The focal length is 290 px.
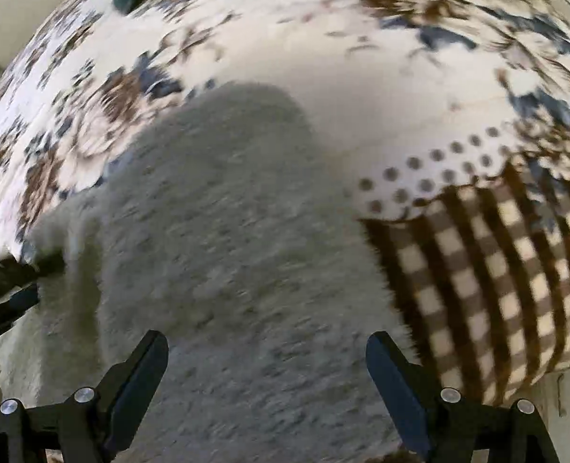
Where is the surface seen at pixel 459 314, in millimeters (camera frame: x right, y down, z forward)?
(88, 38, 125)

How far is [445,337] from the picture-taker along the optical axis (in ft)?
0.405

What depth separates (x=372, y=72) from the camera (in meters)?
0.188

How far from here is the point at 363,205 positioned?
0.526ft

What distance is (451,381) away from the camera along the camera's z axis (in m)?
0.116

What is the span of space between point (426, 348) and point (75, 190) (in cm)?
40.1

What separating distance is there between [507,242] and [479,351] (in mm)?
58

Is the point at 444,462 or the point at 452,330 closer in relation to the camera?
the point at 444,462

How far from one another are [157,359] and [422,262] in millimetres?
128

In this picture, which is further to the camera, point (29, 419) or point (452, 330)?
point (452, 330)

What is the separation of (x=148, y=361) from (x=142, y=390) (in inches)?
0.40

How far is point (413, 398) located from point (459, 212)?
0.108 metres

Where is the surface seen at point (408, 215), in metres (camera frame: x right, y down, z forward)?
(0.066, -0.010, 0.149)

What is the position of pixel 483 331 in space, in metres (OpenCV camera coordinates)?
(0.101, 0.047, 0.119)

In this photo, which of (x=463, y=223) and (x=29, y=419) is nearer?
(x=29, y=419)

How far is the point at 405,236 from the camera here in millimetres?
146

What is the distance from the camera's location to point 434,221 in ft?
0.468

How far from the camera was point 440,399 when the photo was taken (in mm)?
65

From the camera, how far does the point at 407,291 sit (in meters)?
0.136

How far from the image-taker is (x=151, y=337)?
0.301ft

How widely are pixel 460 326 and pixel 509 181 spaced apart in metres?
0.088
